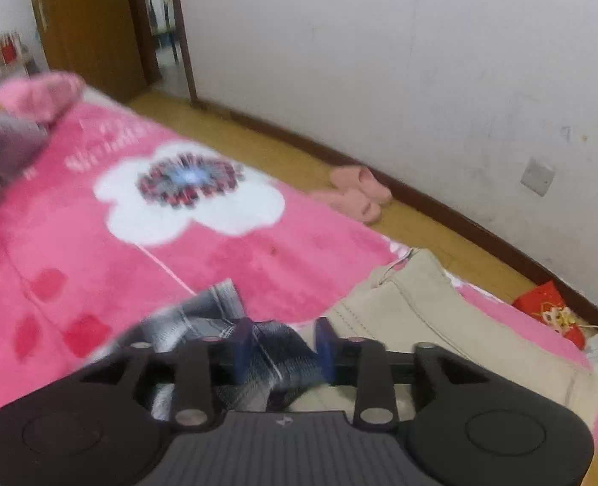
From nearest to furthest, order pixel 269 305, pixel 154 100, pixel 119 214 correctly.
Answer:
pixel 269 305, pixel 119 214, pixel 154 100

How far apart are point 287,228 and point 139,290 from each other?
0.500ft

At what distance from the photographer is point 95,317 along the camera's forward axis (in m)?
0.246

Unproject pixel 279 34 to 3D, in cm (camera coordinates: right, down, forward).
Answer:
(-6.4, -78.6, 101.0)

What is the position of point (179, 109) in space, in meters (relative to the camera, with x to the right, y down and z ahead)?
(-0.746, -0.846, 1.779)

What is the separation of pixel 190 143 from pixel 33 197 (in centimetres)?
28.9

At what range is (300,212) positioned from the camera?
320mm

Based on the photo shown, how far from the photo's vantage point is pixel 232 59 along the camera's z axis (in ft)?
4.146

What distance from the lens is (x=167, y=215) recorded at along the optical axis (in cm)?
33.1

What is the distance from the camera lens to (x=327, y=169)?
4.088 feet

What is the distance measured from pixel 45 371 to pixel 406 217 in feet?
3.553

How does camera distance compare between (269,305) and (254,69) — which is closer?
(269,305)

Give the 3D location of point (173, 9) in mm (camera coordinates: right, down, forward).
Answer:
(-664, -1283, 1288)

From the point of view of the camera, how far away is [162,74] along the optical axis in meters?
2.232

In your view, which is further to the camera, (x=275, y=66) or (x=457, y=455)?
(x=275, y=66)

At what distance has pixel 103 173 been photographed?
0.406 m

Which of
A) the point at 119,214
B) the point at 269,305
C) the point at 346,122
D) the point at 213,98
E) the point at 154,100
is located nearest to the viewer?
the point at 269,305

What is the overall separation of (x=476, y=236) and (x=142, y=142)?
1.022 metres

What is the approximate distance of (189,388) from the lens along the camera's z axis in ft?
0.217

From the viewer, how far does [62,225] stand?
33.4cm

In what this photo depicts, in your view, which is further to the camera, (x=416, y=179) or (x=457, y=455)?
(x=416, y=179)

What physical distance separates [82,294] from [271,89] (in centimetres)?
120.2

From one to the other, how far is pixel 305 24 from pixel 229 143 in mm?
690
